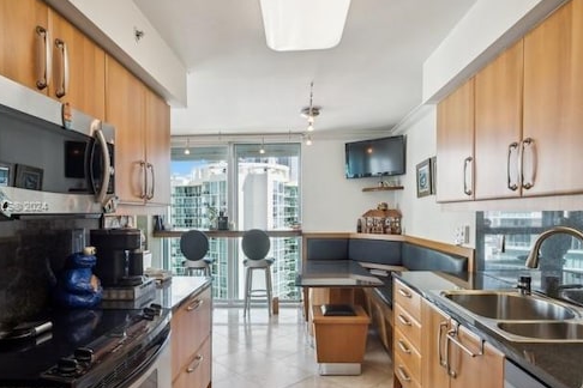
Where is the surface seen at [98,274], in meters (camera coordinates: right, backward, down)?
(-1.01, -1.83, 0.42)

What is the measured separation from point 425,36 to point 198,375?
2547mm

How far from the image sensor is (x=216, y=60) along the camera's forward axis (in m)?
2.60

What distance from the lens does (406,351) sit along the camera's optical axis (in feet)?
8.02

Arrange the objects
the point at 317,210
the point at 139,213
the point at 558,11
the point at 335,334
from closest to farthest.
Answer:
the point at 558,11 → the point at 139,213 → the point at 335,334 → the point at 317,210

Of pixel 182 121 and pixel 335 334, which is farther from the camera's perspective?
pixel 182 121

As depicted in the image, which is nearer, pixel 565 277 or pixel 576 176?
pixel 576 176

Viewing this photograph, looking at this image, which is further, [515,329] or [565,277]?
[565,277]

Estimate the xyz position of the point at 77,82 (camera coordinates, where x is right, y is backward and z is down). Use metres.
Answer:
(-0.91, -1.51, -0.48)

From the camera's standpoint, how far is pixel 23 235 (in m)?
1.55

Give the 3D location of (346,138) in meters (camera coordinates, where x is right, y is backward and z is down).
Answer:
(0.75, -5.07, -0.76)

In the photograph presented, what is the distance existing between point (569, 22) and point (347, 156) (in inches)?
139

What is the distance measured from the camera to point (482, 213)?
261 cm

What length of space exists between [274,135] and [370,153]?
1.33 metres

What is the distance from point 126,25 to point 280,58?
107 centimetres

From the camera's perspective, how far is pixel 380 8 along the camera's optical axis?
197cm

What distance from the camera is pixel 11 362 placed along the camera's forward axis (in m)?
1.03

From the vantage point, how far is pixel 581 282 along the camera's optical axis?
5.76ft

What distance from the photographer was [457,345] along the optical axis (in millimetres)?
1652

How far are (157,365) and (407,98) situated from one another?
314cm

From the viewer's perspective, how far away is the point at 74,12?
144 centimetres

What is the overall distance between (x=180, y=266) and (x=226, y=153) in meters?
1.74

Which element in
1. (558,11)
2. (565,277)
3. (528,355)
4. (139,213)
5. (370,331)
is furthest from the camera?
(370,331)
